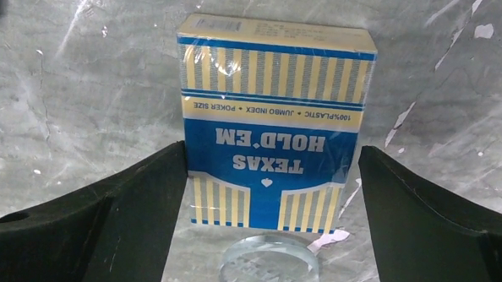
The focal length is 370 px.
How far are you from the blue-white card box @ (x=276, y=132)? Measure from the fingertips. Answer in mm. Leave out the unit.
21
